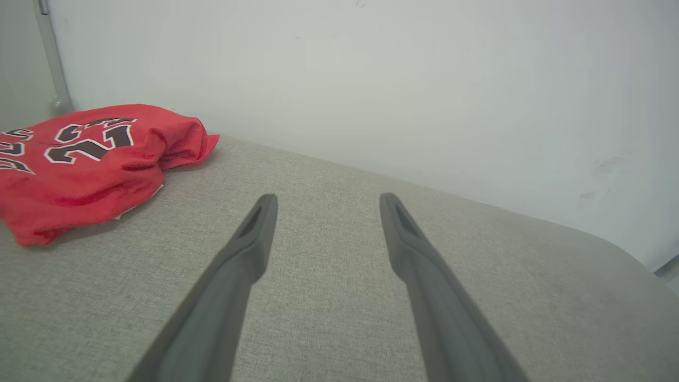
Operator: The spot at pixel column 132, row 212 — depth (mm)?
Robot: approximately 257 millimeters
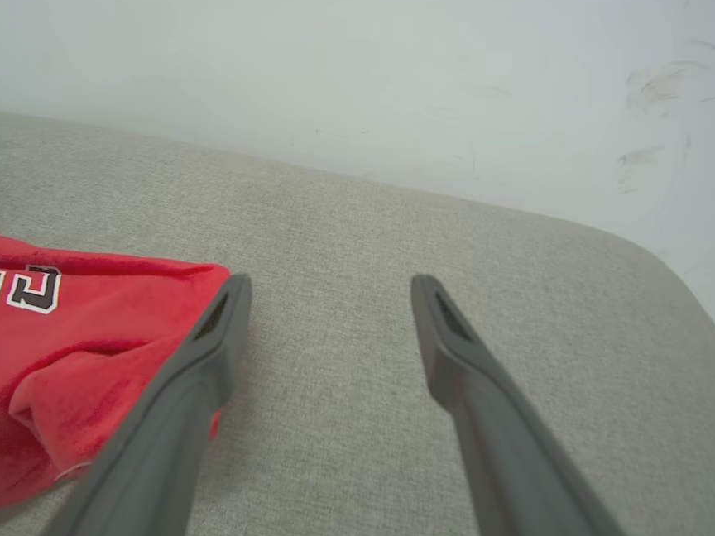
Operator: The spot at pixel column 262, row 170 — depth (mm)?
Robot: approximately 420 millimeters
